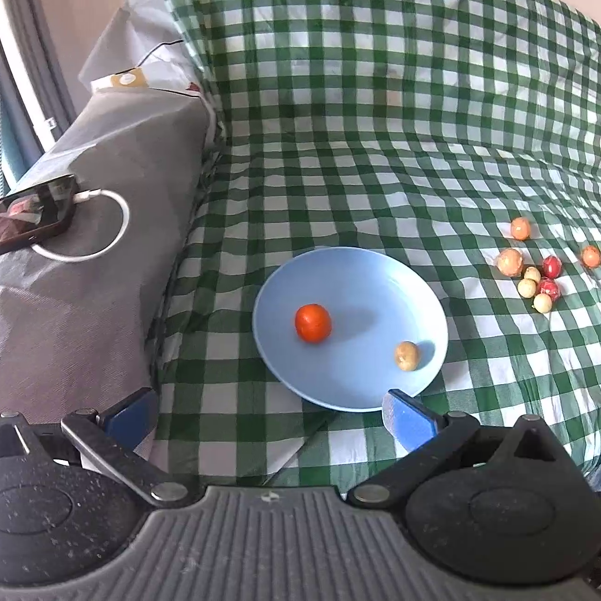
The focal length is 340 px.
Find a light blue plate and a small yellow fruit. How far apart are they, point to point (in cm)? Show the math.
Light blue plate: pixel (378, 303), depth ≈ 36.5 cm
Small yellow fruit: pixel (407, 351), depth ≈ 30.8 cm
Offset across the image ≈ 4.8 cm
Depth offset = 36.5 − 30.8 = 5.7 cm
Distance = √(offset across the image² + depth offset²) = √(4.8² + 5.7²) = 7.5 cm
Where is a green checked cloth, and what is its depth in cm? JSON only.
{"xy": [396, 128], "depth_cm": 59.1}
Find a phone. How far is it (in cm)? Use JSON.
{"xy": [21, 220], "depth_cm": 23.0}
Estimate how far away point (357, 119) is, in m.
0.585
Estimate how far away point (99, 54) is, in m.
0.479
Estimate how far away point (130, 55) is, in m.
0.505
